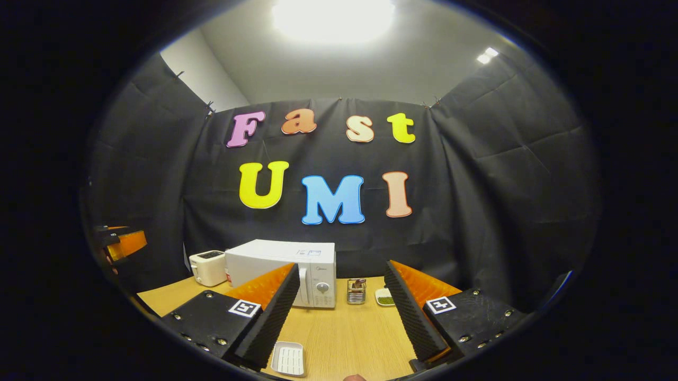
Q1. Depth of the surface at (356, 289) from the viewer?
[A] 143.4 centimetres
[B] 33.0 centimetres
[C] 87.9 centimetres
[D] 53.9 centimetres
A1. [D] 53.9 centimetres

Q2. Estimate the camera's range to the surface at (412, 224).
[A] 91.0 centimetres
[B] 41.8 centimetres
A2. [A] 91.0 centimetres

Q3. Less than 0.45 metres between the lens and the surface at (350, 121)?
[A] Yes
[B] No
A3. [B] No

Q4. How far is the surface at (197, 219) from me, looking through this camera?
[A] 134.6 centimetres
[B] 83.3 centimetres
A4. [B] 83.3 centimetres

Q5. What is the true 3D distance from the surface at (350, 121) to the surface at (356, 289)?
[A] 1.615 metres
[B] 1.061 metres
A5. [B] 1.061 metres

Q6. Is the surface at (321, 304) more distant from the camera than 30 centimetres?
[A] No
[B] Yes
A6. [B] Yes

